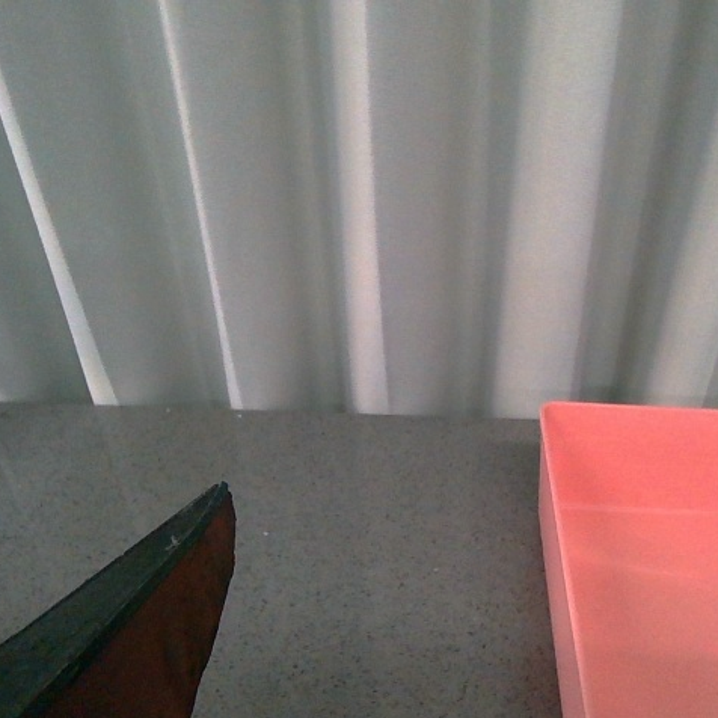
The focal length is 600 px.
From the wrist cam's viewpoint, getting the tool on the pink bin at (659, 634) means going down.
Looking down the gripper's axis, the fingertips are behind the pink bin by 199 mm.
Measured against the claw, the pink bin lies right.
